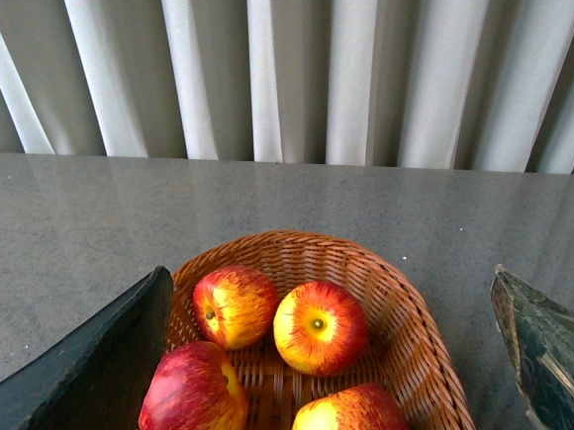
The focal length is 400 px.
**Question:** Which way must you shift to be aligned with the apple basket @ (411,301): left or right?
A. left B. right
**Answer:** B

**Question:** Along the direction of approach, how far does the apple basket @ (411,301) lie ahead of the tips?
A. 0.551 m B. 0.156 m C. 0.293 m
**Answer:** B

